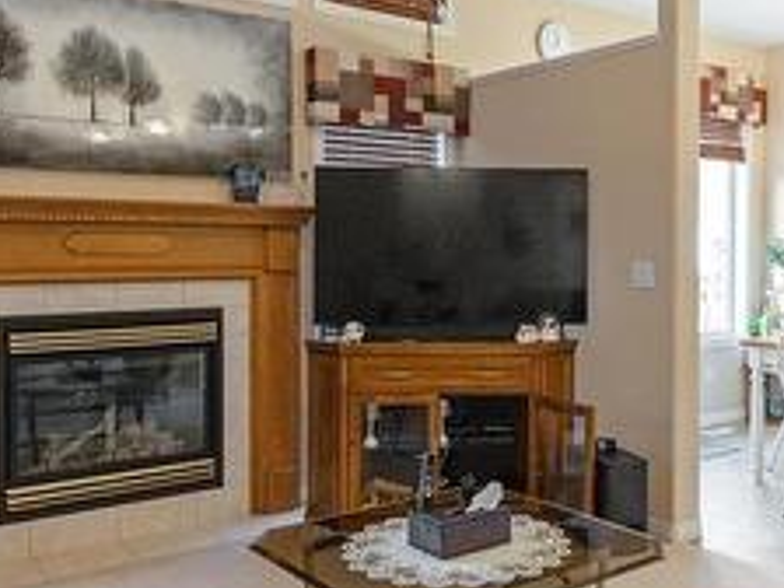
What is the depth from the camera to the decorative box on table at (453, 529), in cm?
239.6
